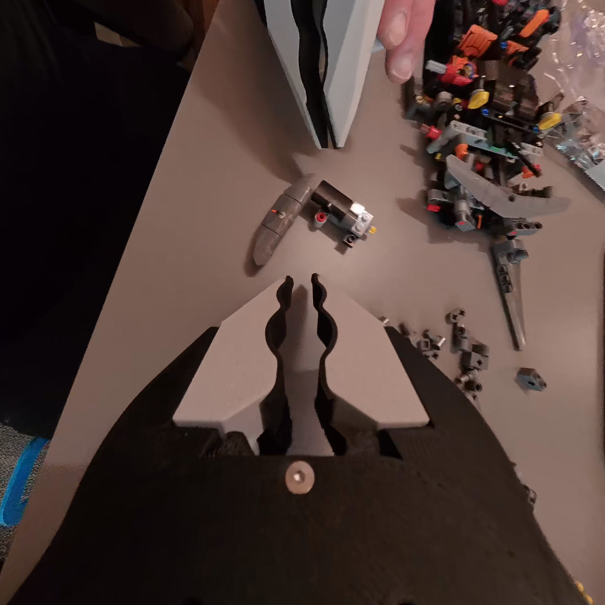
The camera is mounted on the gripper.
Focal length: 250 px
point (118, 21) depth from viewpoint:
30.3 cm
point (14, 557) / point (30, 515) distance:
1.6 cm
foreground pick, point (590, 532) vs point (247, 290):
point (247, 290)
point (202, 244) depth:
15.0 cm
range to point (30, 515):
11.4 cm
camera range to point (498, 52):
19.1 cm
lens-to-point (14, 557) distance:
11.1 cm
